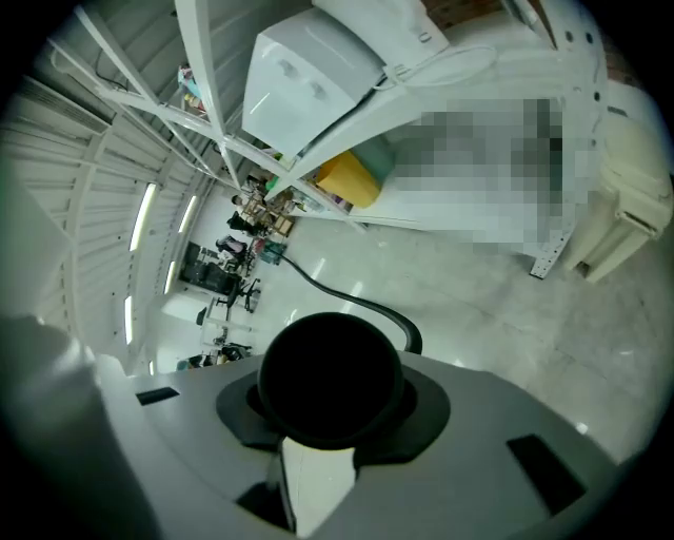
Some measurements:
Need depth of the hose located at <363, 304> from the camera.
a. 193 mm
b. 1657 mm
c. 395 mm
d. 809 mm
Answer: d. 809 mm
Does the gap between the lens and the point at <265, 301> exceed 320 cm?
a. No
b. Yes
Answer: a. No
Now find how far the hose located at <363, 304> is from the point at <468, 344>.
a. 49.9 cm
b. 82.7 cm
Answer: a. 49.9 cm
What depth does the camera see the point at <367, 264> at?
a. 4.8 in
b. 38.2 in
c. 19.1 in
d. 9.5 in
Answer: b. 38.2 in
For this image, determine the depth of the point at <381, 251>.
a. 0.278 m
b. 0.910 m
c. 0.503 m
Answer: b. 0.910 m
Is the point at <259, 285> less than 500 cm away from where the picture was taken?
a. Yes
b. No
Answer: a. Yes
